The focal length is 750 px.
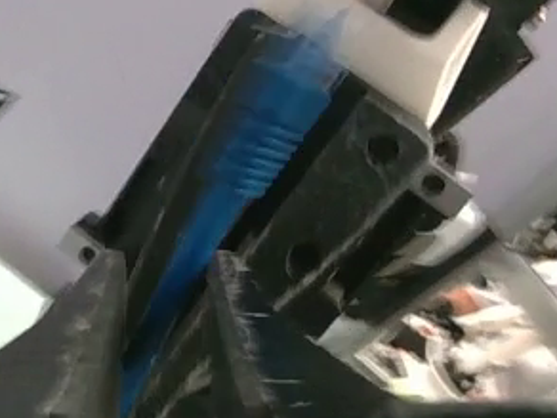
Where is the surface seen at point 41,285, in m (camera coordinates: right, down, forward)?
(-0.306, 0.099, 0.931)

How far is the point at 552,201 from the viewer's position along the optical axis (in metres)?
0.936

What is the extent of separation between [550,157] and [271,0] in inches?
30.41

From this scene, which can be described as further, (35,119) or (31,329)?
(35,119)

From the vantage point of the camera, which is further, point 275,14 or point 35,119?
point 35,119

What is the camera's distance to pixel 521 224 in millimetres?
947

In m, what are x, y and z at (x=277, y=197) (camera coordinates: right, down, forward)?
(-0.001, -0.003, 0.191)

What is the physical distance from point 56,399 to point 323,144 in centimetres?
12.7

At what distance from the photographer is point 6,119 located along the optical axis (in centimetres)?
83.5

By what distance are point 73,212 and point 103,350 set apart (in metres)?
0.833

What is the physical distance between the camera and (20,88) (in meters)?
0.820

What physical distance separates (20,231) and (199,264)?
0.819m

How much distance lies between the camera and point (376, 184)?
18.6cm

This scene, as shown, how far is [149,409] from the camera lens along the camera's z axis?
0.537 feet

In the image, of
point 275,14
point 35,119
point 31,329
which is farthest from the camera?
point 35,119

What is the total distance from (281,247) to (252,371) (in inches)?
4.04

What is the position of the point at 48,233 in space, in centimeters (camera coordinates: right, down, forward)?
(-28.7, 3.1, 90.2)

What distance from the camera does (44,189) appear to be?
0.877 meters

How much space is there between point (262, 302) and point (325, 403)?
0.037 meters

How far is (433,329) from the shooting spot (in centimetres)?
183.6

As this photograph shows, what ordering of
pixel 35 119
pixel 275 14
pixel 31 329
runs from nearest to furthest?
pixel 31 329 < pixel 275 14 < pixel 35 119

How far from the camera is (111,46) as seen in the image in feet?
2.649
